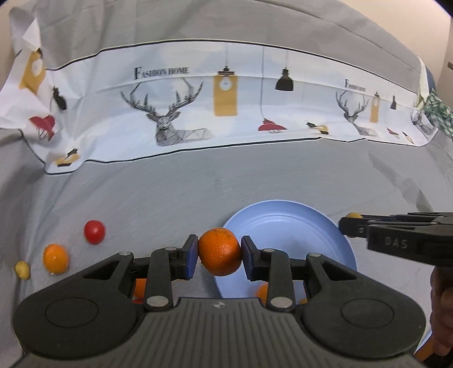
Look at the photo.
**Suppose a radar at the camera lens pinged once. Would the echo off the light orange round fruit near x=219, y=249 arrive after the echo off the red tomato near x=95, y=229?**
No.

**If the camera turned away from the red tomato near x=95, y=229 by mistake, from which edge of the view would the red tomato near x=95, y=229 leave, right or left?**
Left.

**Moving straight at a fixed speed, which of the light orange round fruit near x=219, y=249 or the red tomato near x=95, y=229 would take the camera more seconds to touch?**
The red tomato.

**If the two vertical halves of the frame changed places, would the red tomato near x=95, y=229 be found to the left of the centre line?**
No.

